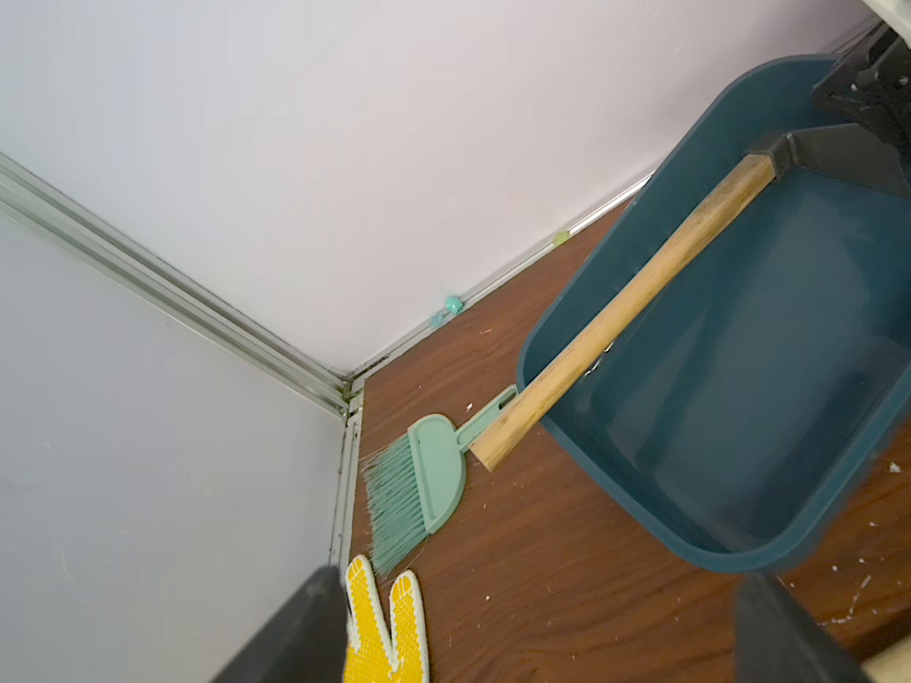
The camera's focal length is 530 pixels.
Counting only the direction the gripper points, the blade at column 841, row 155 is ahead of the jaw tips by 0.338 m.
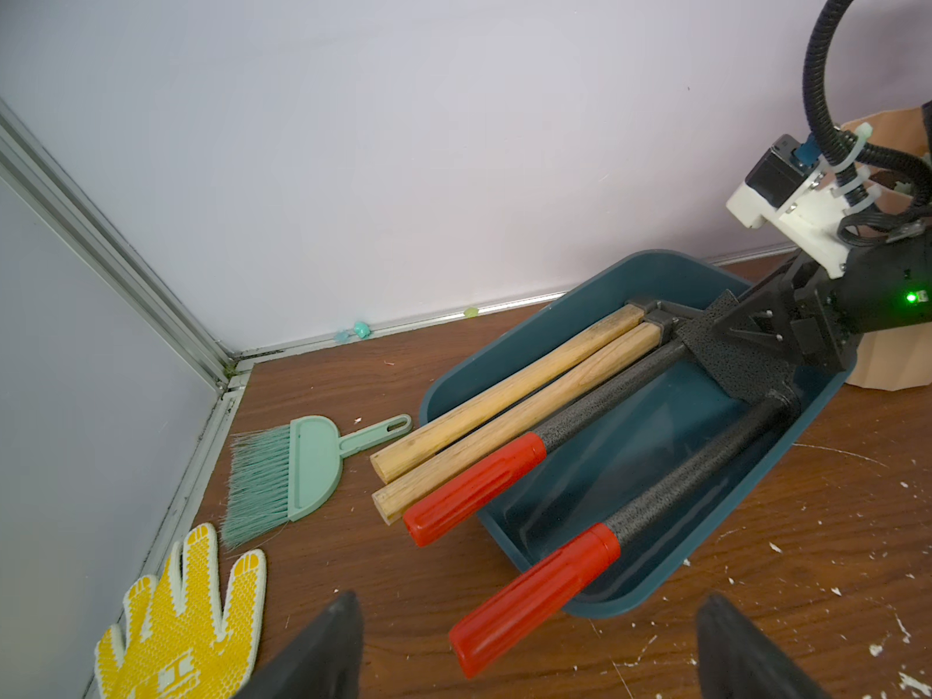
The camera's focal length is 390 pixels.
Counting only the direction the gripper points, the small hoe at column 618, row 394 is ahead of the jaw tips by 0.254 m.
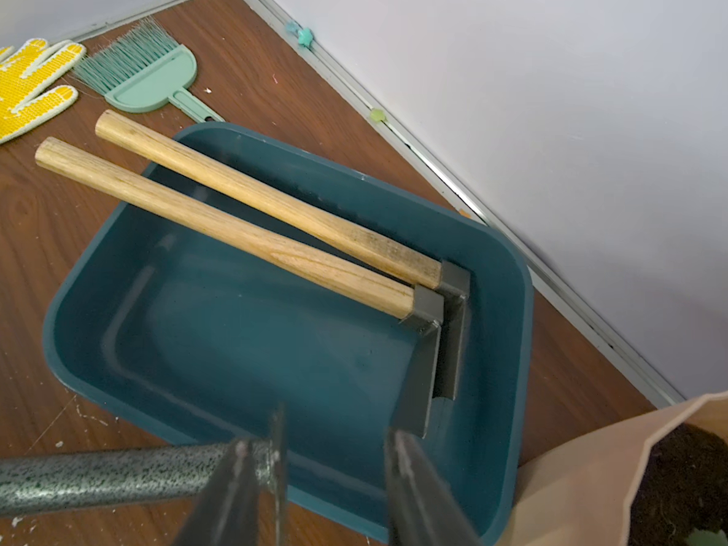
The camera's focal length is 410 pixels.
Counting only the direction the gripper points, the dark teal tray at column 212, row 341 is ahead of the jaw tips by 0.232 m.
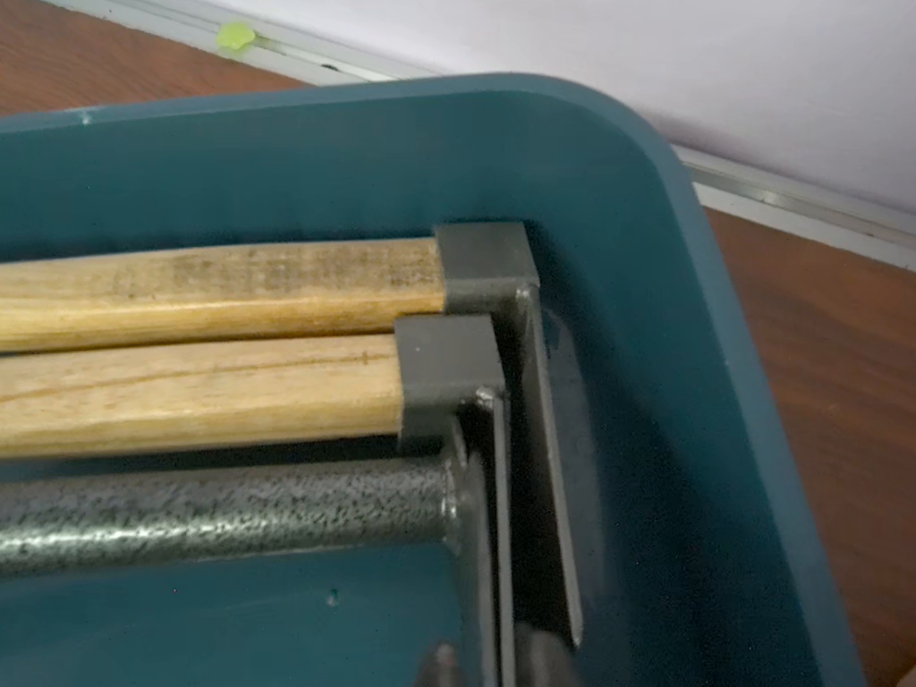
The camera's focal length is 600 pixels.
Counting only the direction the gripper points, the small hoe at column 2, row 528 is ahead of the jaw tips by 0.047 m.
